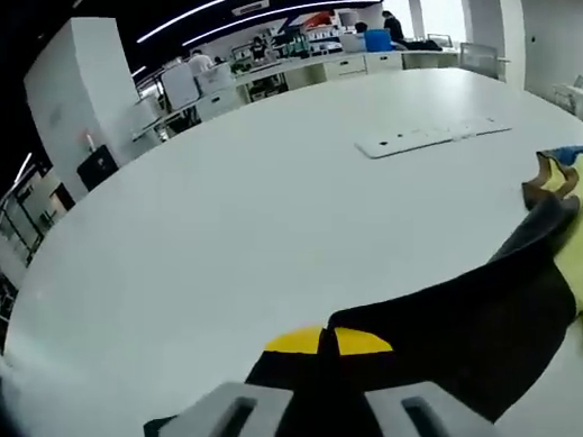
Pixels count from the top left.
Is it the case that the white worktop at [235, 222] is closer to the camera than the spot at [285, 278]? (Y/N)
Answer:
N.
Is the spot at [511, 111] located more distant from the camera compared to the spot at [205, 339]? (Y/N)
Answer:
Y.
Tell me which of the spot at [230, 114] and the spot at [426, 267] is more distant from the lens.
Answer:
The spot at [230, 114].
The spot at [493, 365] and the spot at [239, 153]: which one is nearer to the camera?
Answer:
The spot at [493, 365].
